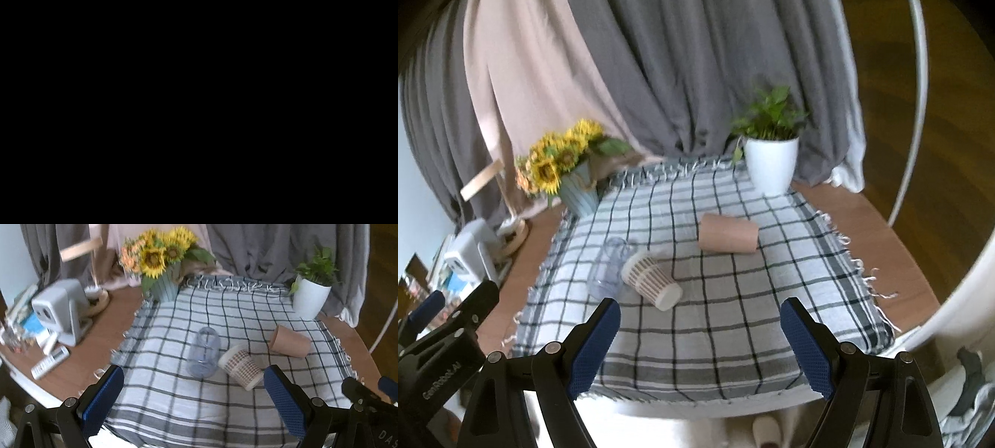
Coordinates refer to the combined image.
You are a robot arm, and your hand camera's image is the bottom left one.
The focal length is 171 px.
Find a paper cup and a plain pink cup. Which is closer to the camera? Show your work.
Paper cup: at (241, 370), depth ~ 33.9 cm
Plain pink cup: at (290, 344), depth ~ 39.2 cm
Compare the depths: 33.9 < 39.2
Closer: paper cup
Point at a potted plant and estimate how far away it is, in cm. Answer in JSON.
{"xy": [313, 293], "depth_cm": 47.0}
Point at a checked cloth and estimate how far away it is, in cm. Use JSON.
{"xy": [168, 395], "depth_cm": 34.8}
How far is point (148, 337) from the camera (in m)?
0.496
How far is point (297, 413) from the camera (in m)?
0.061
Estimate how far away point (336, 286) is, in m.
0.493
